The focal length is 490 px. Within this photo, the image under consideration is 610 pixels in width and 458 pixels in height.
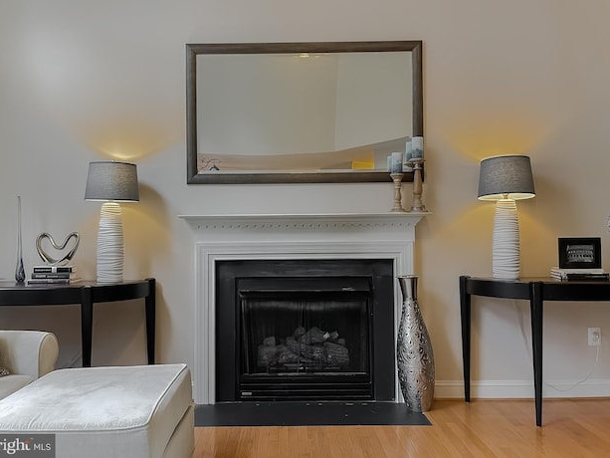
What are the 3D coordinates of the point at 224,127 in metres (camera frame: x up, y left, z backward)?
(0.63, 0.50, -3.05)

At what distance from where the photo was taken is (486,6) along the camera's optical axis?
3.08 metres

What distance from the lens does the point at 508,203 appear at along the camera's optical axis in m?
2.89

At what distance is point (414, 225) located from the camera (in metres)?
2.96

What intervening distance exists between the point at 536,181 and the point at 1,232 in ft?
10.9

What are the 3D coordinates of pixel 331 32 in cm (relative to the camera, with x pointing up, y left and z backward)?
(122, -17, -307)

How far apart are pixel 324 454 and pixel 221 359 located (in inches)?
39.2

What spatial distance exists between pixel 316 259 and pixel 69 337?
1601 millimetres

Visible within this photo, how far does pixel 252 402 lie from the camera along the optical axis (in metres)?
2.95

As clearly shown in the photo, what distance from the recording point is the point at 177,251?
3.06 meters

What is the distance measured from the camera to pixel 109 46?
308 centimetres

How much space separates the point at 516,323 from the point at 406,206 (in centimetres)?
99

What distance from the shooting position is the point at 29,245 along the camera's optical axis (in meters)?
3.04

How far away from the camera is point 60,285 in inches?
107

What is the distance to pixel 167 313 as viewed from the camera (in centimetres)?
306

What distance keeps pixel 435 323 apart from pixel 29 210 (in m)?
2.61

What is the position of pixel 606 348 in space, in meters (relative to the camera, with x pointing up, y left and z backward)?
(-0.74, -1.86, -3.06)

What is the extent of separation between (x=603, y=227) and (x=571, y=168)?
41cm
